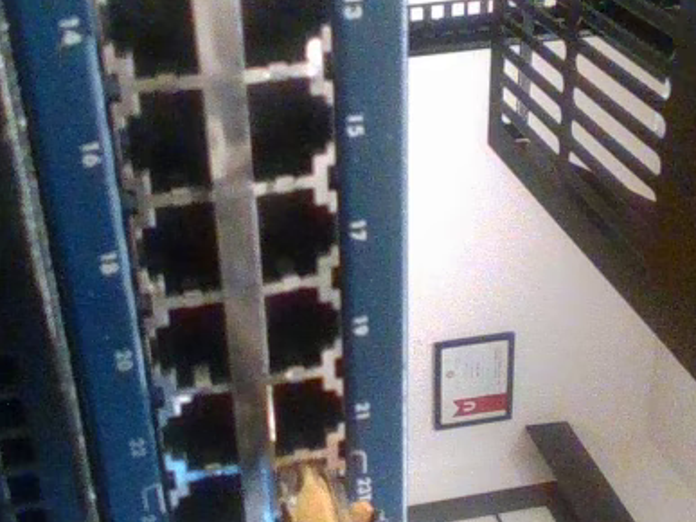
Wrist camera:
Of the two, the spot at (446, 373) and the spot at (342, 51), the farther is the spot at (446, 373).
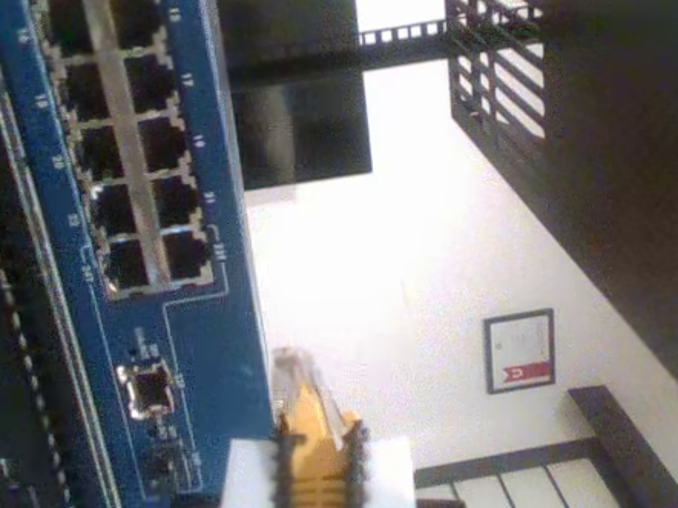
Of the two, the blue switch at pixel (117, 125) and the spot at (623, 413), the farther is the spot at (623, 413).
